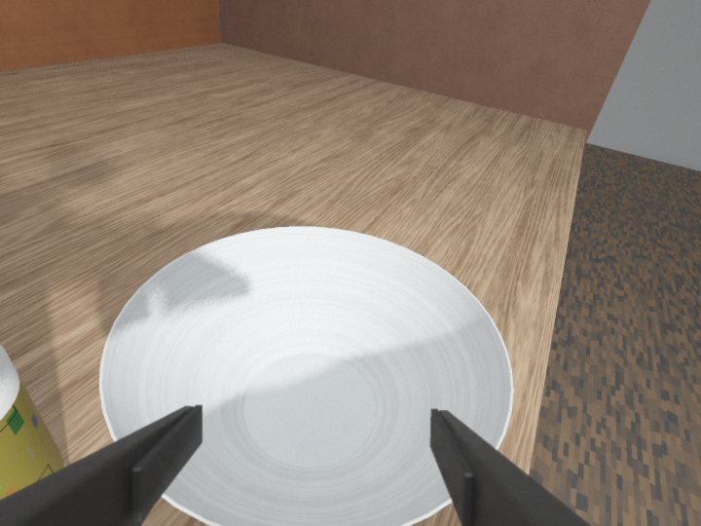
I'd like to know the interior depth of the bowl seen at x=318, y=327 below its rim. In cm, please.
Approx. 7.7 cm
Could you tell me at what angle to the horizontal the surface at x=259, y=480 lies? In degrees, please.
Approx. 42°
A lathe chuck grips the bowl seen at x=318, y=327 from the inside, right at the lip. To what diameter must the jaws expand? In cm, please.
Approx. 23.6 cm
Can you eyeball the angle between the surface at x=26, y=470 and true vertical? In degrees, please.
Approx. 0°
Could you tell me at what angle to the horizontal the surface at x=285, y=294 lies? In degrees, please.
Approx. 45°
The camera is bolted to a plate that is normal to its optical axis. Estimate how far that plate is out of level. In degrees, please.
Approx. 54°
